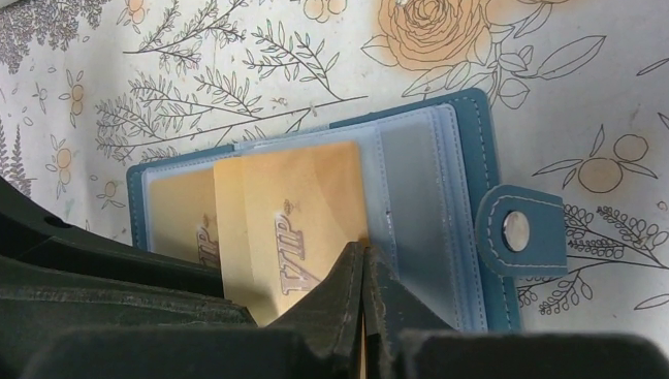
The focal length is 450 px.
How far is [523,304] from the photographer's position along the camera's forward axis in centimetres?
13.5

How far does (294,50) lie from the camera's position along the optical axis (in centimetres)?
18.0

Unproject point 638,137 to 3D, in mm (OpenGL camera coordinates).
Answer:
(87, 15, -121)

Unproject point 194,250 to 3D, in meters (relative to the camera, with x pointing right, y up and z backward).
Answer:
(-0.057, -0.025, -0.186)

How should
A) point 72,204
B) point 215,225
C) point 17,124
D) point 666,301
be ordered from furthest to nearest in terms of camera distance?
point 17,124 → point 72,204 → point 215,225 → point 666,301

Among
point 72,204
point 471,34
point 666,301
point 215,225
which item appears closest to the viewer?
point 666,301

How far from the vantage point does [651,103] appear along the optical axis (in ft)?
0.392

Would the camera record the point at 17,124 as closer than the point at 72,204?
No

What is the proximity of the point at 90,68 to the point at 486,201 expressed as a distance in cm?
21.7

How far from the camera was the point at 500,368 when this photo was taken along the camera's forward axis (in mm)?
31

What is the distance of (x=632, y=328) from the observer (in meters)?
0.120

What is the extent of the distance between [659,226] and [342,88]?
113 millimetres

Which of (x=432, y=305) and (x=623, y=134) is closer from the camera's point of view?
(x=623, y=134)

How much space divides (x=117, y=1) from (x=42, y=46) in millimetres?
66

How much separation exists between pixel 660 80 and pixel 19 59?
1.060ft

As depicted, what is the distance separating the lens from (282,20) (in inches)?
7.22

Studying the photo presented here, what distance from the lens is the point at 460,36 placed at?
14.7 centimetres

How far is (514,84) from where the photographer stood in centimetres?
13.8

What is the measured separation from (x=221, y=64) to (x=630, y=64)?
0.155 metres

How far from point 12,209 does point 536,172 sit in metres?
0.179

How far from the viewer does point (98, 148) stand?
240 millimetres

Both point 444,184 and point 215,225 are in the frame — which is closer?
point 444,184

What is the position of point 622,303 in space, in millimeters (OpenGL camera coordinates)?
(83, -33, -122)
